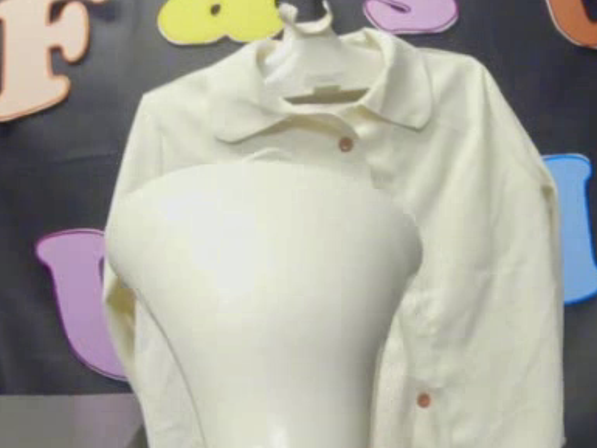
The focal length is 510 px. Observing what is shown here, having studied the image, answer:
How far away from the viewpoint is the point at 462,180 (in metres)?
0.480

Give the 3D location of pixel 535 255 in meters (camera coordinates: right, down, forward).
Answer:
(0.235, 0.033, 0.465)

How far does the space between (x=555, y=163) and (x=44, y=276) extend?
0.919m

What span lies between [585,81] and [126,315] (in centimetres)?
96.5

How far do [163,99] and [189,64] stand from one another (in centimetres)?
37.2

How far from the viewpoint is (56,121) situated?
0.797m

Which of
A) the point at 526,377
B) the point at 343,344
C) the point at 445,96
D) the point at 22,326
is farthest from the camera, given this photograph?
the point at 22,326

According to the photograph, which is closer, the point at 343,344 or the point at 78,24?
the point at 343,344

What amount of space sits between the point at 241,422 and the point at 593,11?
1.223 m

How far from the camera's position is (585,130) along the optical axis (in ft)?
2.833

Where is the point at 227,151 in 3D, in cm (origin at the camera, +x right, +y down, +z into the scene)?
(-6.7, -7.9, 47.1)

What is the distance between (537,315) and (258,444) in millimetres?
423

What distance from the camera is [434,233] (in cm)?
46.7

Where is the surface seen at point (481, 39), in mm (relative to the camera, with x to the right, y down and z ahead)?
(349, -411, 877)

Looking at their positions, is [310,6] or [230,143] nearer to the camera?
[230,143]

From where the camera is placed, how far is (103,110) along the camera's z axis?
0.805 meters

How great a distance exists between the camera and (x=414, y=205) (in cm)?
47.3

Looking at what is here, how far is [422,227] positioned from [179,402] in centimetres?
28.9

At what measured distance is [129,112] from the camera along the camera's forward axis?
0.806 metres

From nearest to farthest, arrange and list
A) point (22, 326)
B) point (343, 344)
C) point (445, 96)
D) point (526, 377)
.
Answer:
point (343, 344) < point (526, 377) < point (445, 96) < point (22, 326)

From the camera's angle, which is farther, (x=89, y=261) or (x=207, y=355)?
(x=89, y=261)

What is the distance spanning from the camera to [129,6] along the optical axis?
832 millimetres

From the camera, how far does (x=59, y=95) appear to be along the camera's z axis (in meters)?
0.798
